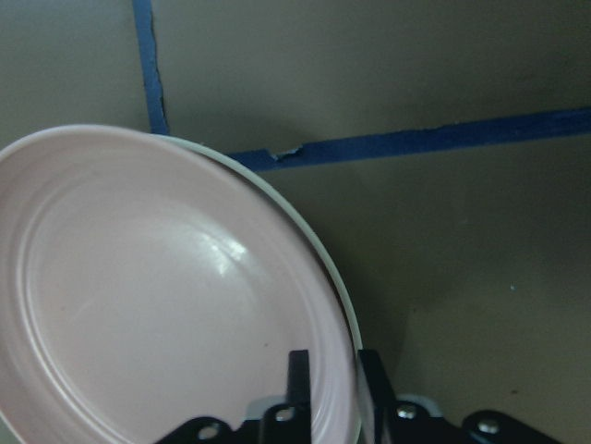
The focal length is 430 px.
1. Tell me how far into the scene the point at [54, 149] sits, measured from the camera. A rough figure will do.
It's roughly 0.18 m from the lens.
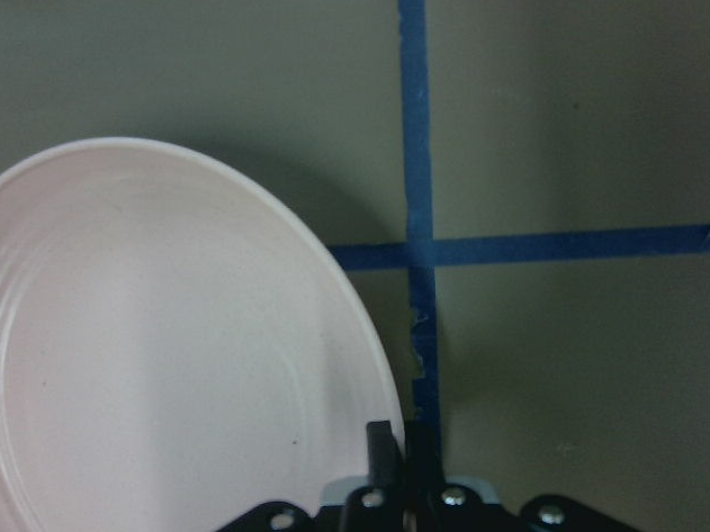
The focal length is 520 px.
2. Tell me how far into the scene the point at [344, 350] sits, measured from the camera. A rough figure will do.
It's roughly 0.17 m from the lens.
